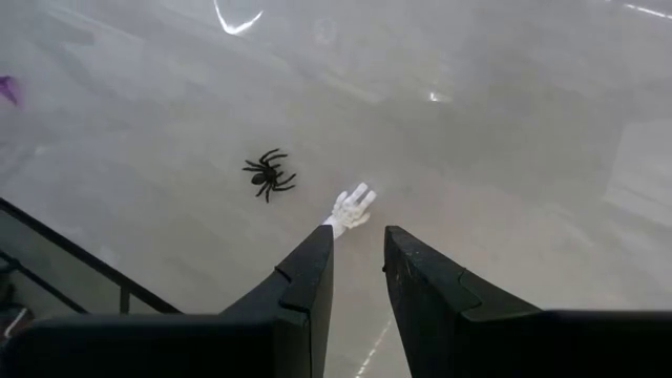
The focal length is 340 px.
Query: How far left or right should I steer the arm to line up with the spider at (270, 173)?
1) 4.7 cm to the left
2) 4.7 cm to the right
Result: 1)
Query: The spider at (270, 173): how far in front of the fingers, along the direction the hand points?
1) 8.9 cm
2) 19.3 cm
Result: 1)
